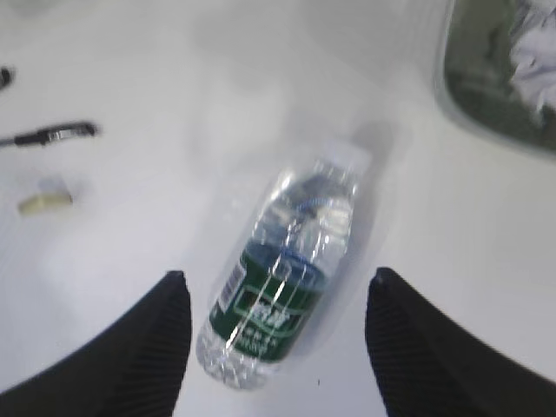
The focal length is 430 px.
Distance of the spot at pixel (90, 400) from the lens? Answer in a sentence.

The depth is 6.2 cm.

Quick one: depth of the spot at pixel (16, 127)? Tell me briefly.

Looks like 35.3 cm.

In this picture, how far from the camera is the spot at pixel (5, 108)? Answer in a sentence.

I'd say 35.4 cm.

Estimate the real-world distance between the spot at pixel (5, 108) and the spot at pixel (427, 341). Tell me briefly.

Just about 38.5 cm.

